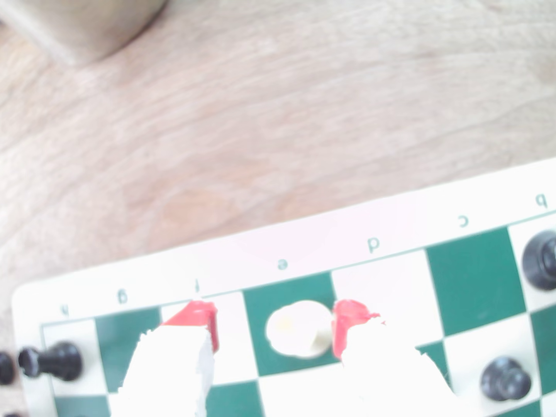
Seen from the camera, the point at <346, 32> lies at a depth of 21.0 centimetres.
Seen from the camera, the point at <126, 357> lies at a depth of 19.4 centimetres.
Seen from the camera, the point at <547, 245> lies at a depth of 15.3 centimetres.
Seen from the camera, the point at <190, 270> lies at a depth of 19.8 centimetres.
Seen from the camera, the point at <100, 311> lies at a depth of 20.3 centimetres.
